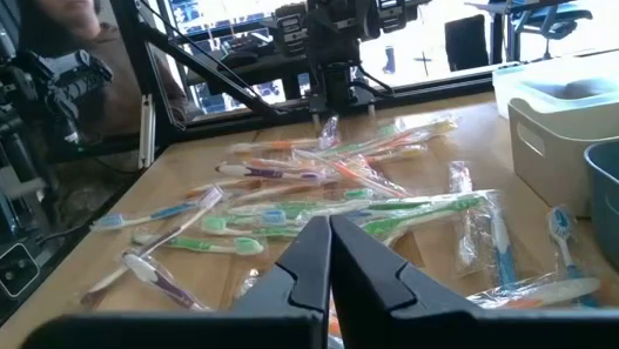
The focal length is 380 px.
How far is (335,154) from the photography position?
0.56 m

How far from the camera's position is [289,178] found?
0.51 meters

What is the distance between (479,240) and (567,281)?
0.236 feet

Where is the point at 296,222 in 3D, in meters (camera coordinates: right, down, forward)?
(-0.014, 0.052, 0.418)

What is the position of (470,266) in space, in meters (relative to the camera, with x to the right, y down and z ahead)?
(0.130, 0.074, 0.314)

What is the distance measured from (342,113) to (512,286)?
49.0 centimetres

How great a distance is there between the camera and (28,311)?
36.7 centimetres

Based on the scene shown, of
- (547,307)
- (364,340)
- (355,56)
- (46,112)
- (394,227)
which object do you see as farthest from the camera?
(46,112)

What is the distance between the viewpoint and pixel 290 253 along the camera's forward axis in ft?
0.26

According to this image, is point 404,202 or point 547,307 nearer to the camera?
point 547,307

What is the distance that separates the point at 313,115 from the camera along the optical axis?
0.73 meters

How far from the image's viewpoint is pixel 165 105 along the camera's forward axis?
29.18 inches

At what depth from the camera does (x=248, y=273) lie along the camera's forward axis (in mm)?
365

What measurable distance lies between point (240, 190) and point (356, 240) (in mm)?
442

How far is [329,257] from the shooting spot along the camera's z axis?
8.0 cm

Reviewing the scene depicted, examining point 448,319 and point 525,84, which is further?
point 525,84

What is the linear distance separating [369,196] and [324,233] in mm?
349

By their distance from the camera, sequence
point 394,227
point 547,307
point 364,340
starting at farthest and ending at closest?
point 394,227, point 547,307, point 364,340

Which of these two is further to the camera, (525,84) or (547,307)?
(525,84)

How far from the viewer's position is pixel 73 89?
87.6cm

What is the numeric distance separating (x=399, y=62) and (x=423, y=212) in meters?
3.56

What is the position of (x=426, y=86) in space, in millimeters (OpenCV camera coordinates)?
(235, -177, 763)

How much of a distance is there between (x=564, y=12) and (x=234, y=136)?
3.36 metres
